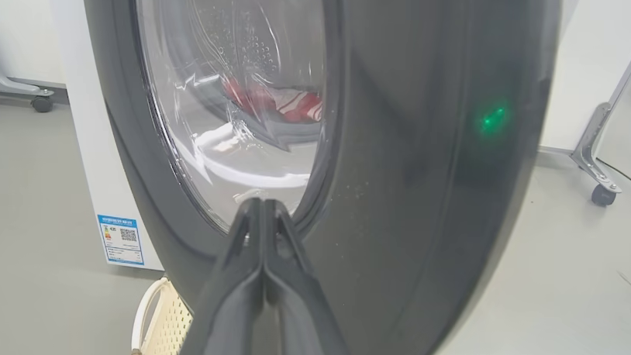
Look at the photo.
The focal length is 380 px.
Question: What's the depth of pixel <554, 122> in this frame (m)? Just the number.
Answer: 1.143

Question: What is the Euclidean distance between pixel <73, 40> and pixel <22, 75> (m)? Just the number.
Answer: 0.898

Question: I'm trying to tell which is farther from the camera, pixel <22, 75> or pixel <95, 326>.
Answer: pixel <22, 75>

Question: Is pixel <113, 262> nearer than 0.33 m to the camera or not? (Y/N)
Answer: N

